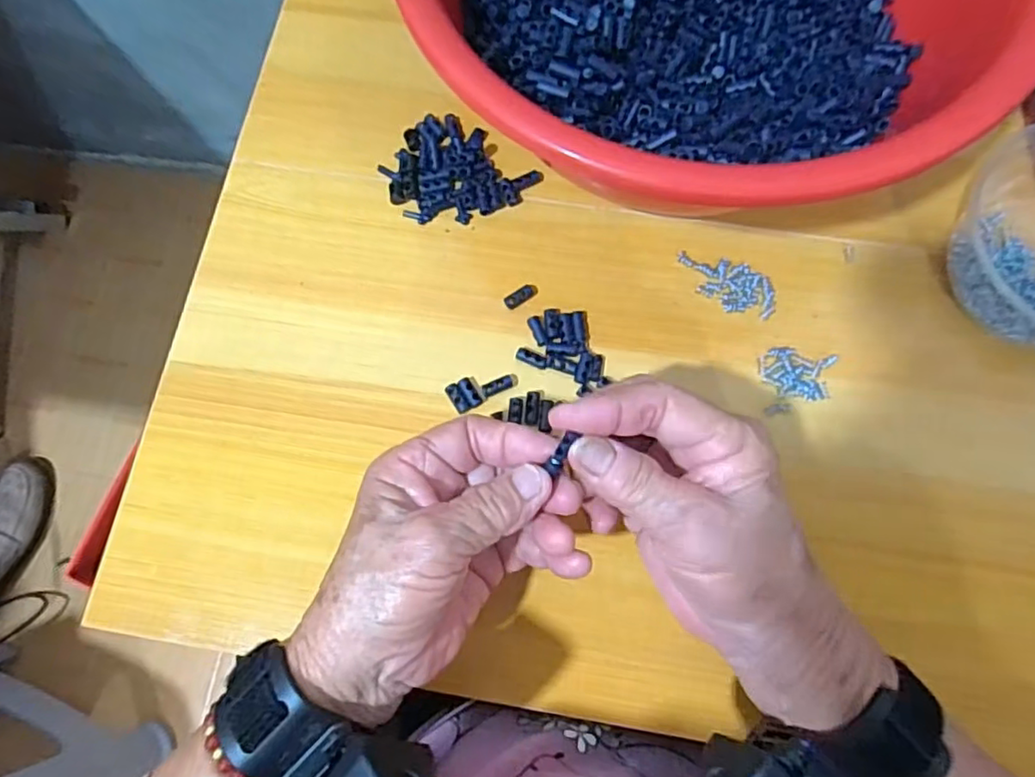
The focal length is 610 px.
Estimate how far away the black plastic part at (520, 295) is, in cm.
37.9
